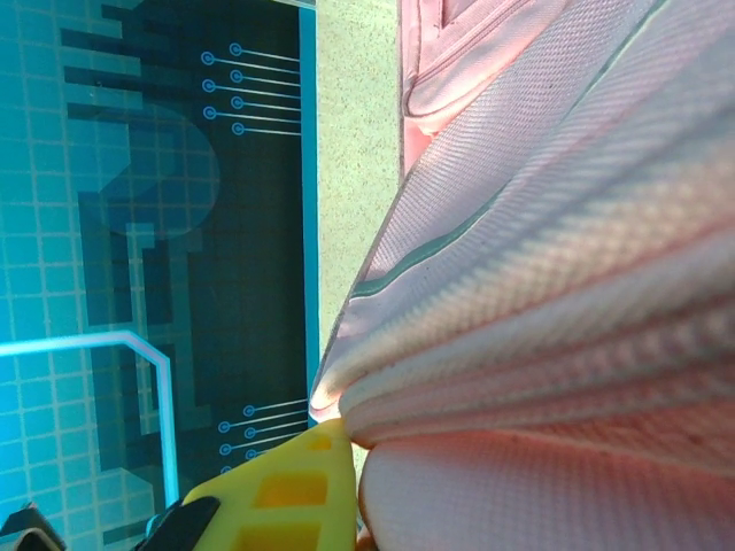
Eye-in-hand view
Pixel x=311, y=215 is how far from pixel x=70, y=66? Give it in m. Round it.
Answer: I'd say 0.35 meters.
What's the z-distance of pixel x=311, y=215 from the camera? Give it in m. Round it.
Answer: Pixel x=311, y=215 sits about 0.68 meters away.
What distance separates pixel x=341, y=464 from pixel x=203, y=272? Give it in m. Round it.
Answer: About 0.62 meters.
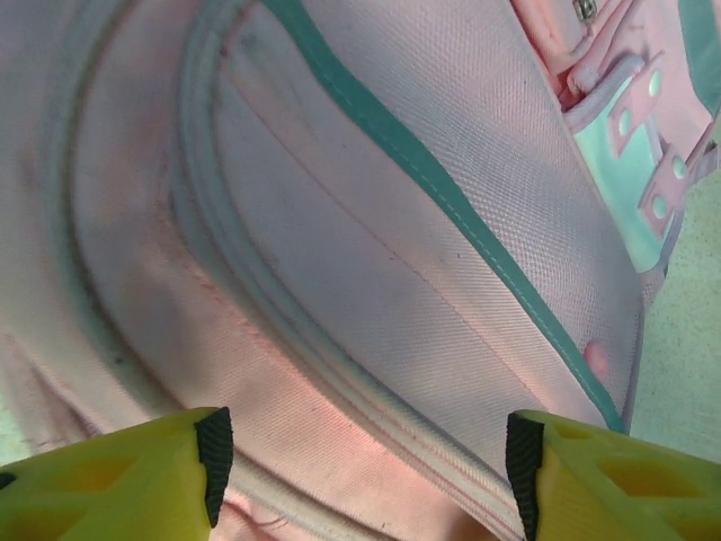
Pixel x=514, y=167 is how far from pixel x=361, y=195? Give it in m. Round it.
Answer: I'd say 0.07 meters.
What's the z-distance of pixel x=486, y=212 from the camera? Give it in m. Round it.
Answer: Pixel x=486, y=212 sits about 0.15 meters away.
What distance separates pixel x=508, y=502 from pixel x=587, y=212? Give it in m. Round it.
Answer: About 0.13 meters.
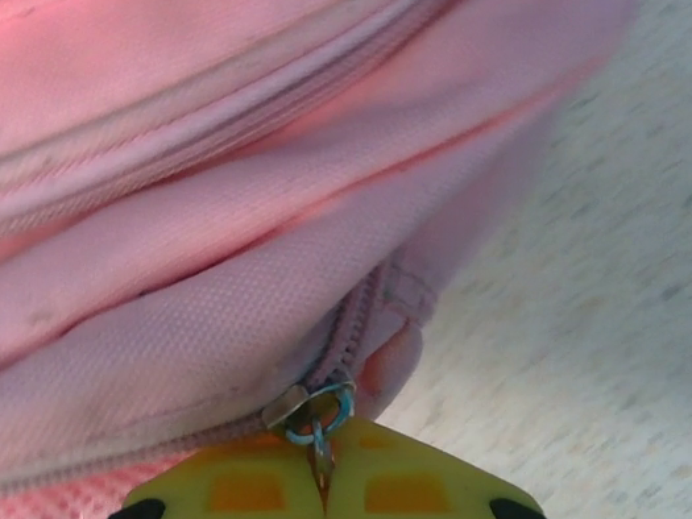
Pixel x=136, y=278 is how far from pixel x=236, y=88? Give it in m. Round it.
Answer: I'd say 0.06 meters.
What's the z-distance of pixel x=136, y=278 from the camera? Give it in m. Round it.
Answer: Pixel x=136, y=278 sits about 0.13 meters away.
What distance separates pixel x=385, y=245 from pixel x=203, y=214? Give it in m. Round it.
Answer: About 0.05 meters.
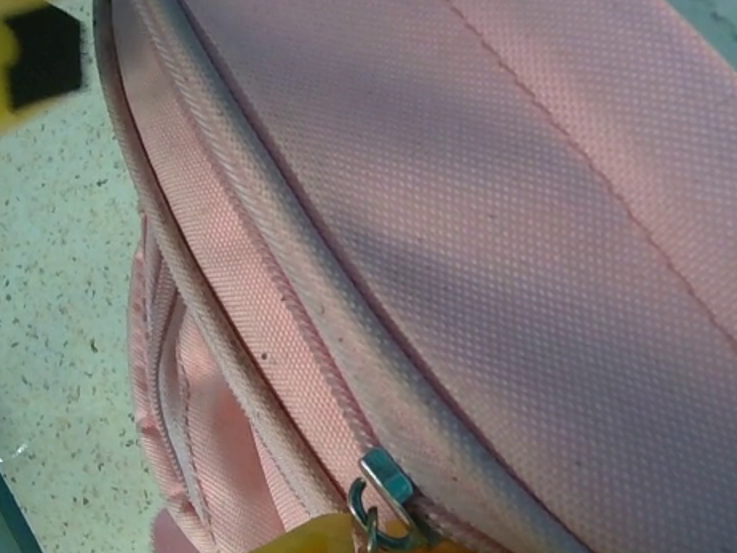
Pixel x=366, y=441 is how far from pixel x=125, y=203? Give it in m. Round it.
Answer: I'd say 0.22 meters.
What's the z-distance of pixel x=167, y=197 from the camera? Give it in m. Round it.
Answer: Pixel x=167, y=197 sits about 0.13 meters away.
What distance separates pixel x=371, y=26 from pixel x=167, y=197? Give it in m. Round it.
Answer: About 0.06 meters.
